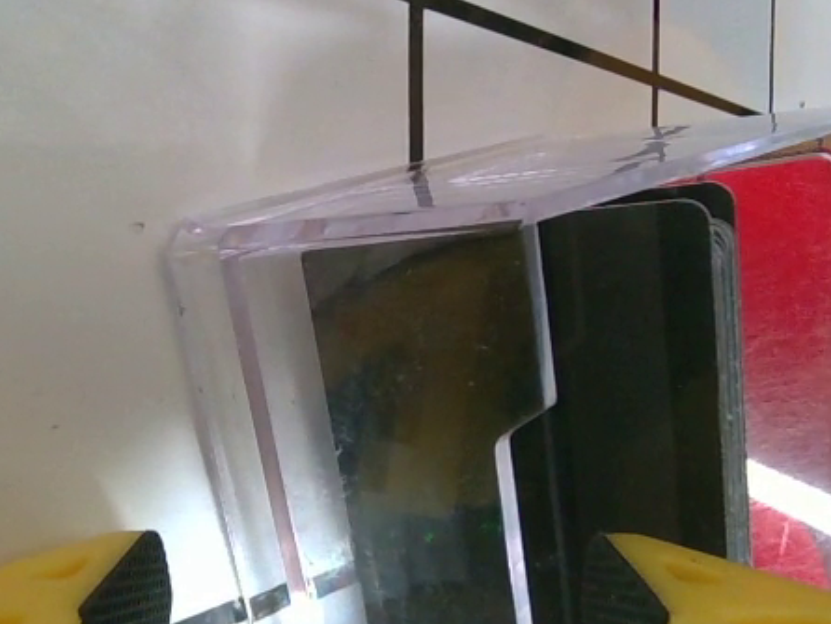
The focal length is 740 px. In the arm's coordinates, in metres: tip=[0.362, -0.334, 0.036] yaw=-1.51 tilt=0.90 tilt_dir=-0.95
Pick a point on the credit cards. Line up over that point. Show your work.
Credit cards: pixel (779, 352)
Going straight down, the gripper lands at: (250, 520)
Error right in the image ≈ 0.074 m
Error up in the image ≈ 0.024 m
Image right, in the arm's axes = (cos(yaw), sin(yaw)) = (cos(-1.51), sin(-1.51)) = (0.061, -0.998)
Image up, in the arm's axes = (-sin(yaw), cos(yaw)) = (0.998, 0.061)
Move = error right * image right + error up * image up = 0.074 * (0.061, -0.998) + 0.024 * (0.998, 0.061) = (0.028, -0.072) m
Target = tip + move = (0.362, -0.334) + (0.028, -0.072) = (0.390, -0.406) m
Length of the move = sqrt(0.028^2 + (-0.072)^2) = 0.077 m
Lined up before the move (within 0.02 m)? 0.077 >= 0.02, so no
